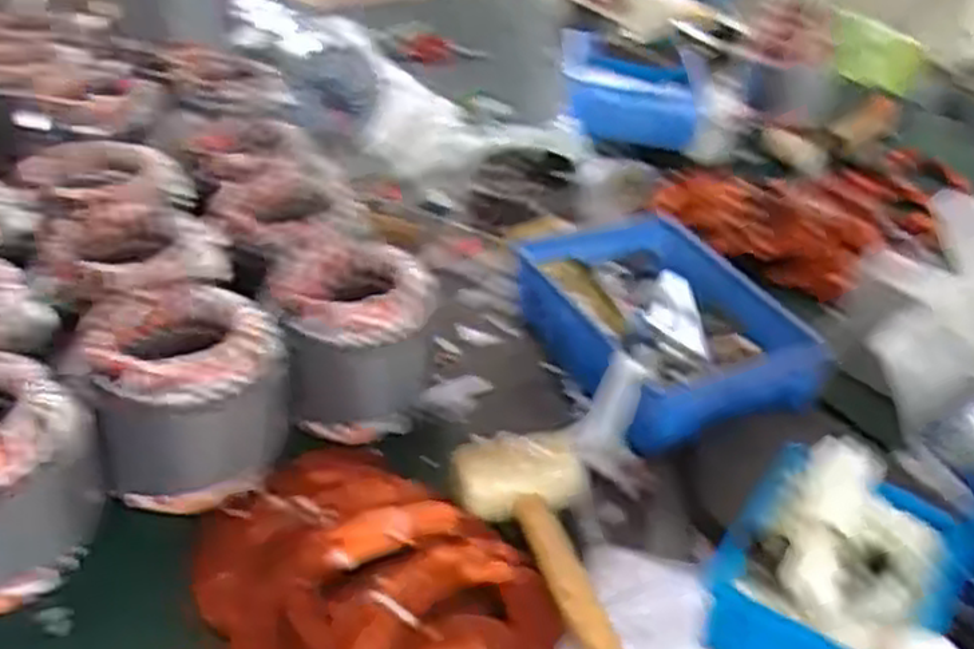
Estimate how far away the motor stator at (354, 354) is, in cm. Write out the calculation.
Endpoints: (350, 237), (350, 444)
Actual size ≈ 18.6 cm
Size in pixels = 444 − 237 = 207 px
Focal length ≈ 950 px
Distance from the camera = focal length × actual size / size in pixels = 950 × 18.6 / 207 = 85.4 cm
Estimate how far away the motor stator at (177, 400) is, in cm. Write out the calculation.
Endpoints: (180, 284), (178, 515)
Actual size ≈ 18.6 cm
Size in pixels = √((180 − 178)² + (515 − 284)²) = 231 px
Distance from the camera = focal length × actual size / size in pixels = 950 × 18.6 / 231 = 76.5 cm
